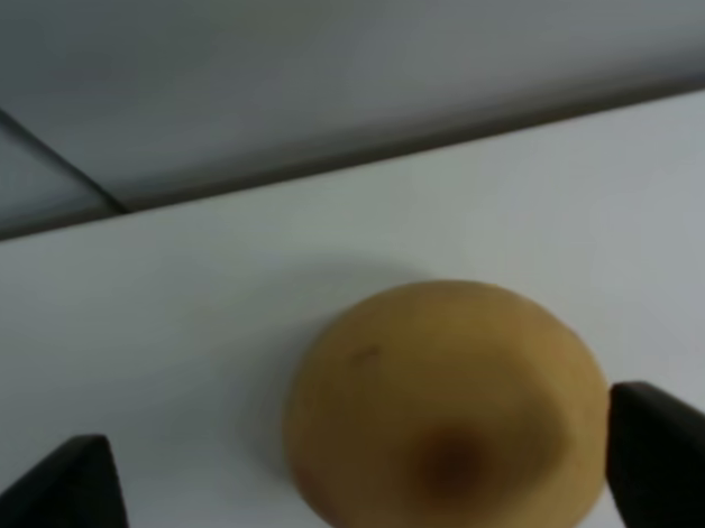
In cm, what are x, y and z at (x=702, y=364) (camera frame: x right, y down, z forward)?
(9.5, 2.8, 18.8)

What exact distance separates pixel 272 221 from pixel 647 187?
0.11 meters

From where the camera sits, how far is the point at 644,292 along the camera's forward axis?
19.2cm

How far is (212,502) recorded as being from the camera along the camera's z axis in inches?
6.84

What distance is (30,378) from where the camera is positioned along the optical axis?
0.578 feet

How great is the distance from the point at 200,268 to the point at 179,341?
0.067 feet

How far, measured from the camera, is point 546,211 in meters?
0.20

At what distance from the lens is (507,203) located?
196mm

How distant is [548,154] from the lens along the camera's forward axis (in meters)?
0.20

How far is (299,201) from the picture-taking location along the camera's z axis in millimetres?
192

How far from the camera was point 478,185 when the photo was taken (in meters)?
0.20

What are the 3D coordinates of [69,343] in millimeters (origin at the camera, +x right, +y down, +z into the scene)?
(-73, 21, 178)

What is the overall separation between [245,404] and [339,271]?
0.04 meters

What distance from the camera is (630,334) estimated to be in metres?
0.19

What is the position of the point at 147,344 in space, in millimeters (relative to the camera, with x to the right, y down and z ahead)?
(-53, 21, 179)

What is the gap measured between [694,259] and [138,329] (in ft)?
0.51

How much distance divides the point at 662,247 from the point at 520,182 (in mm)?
44
